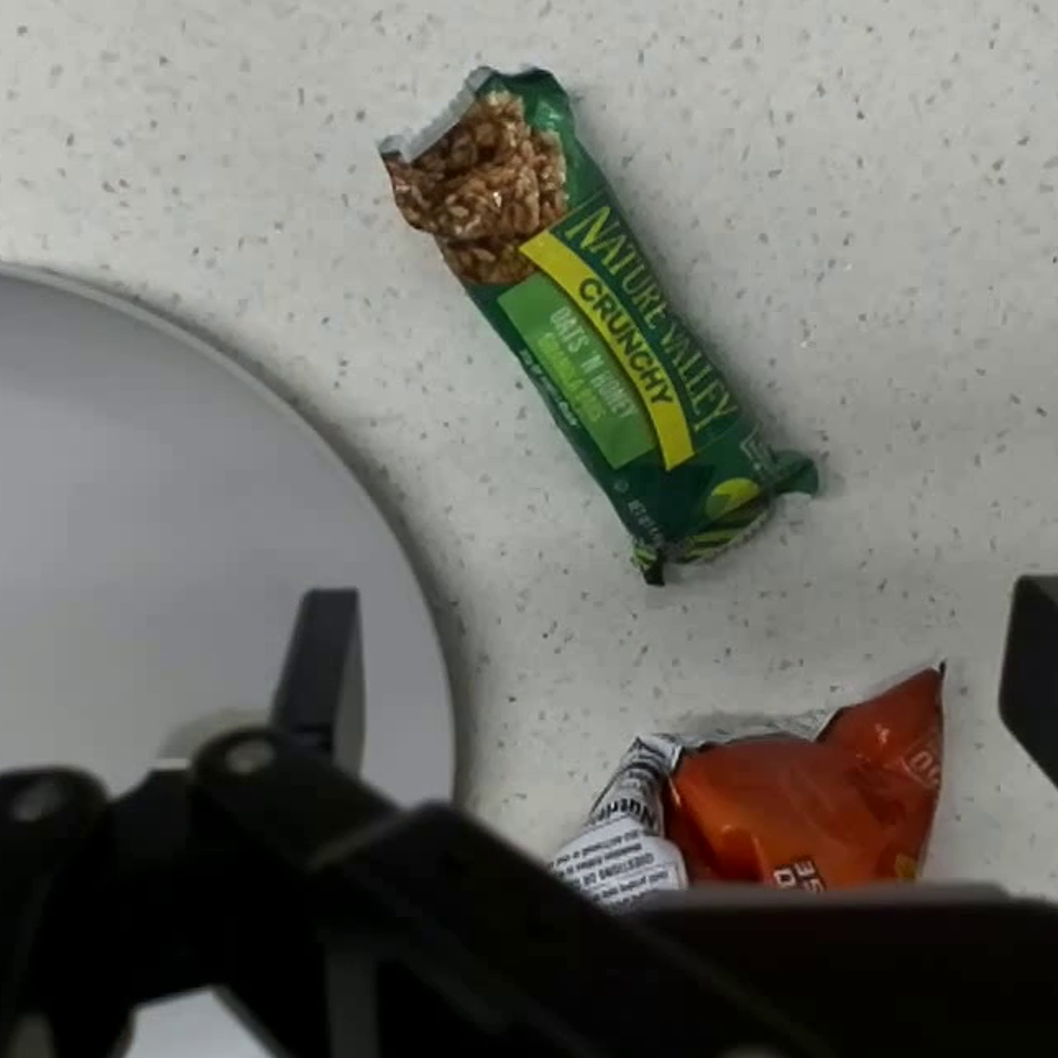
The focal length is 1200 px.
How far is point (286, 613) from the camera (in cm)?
32.3
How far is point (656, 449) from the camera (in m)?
0.293
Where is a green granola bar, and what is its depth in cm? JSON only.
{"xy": [495, 178], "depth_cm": 27.5}
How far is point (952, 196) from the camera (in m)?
0.303
